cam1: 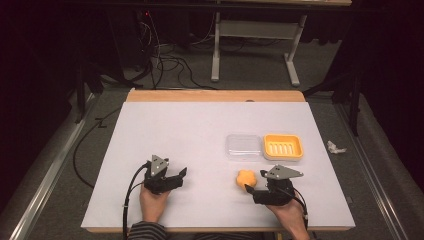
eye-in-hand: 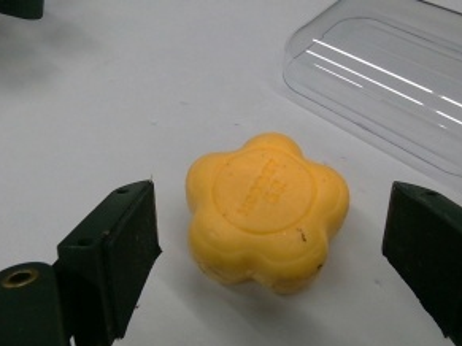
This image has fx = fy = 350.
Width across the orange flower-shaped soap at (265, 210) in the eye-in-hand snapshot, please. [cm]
5.6 centimetres
